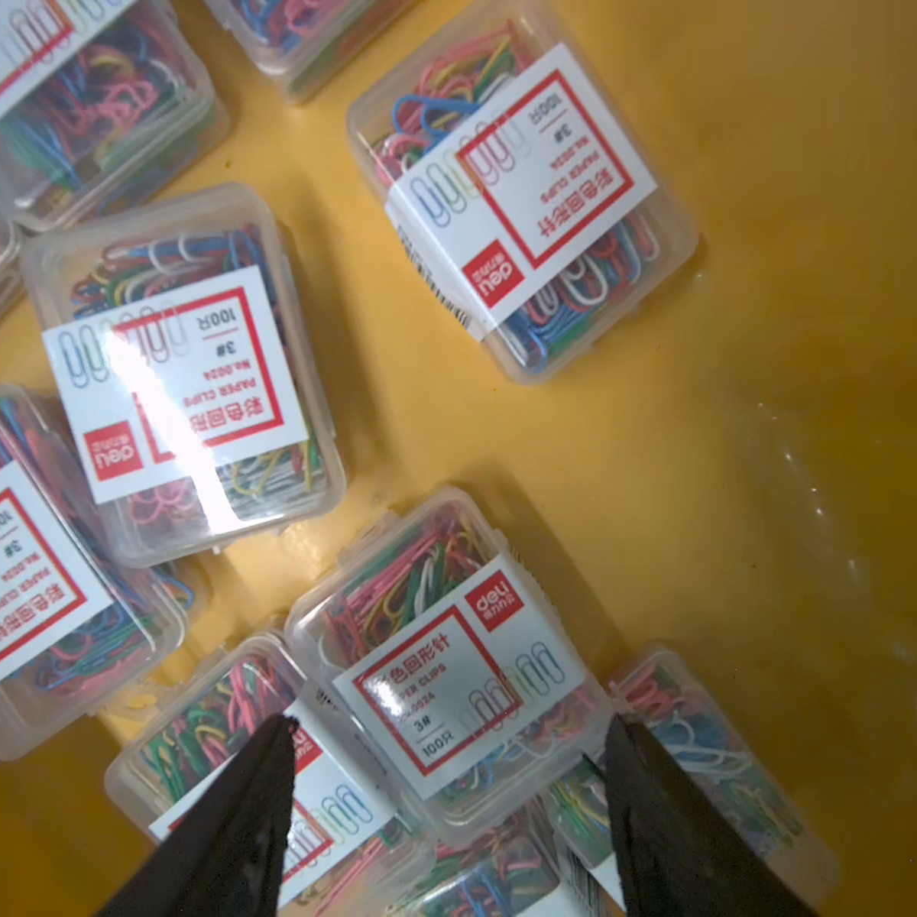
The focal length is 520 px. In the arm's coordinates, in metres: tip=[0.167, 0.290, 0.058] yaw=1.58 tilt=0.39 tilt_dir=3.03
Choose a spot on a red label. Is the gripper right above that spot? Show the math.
Red label: at (493, 597)
Going straight down, the gripper lands at: (438, 678)
Offset right in the picture: about 0.013 m
Offset up in the picture: about 0.018 m
Picture right, in the arm's axes = (cos(yaw), sin(yaw)) = (cos(1.58), sin(1.58)) = (-0.009, 1.000)
Picture up, in the arm's axes = (-sin(yaw), cos(yaw)) = (-1.000, -0.009)
Move = offset right * picture right + offset up * picture up = 0.013 * (-0.009, 1.000) + 0.018 * (-1.000, -0.009) = (-0.018, 0.013) m
Goal = tip + move = (0.167, 0.290) + (-0.018, 0.013) = (0.149, 0.303) m
Length of the move = sqrt((-0.018)^2 + 0.013^2) = 0.022 m
Lined up (within 0.02 m)? 0.022 >= 0.02, so no
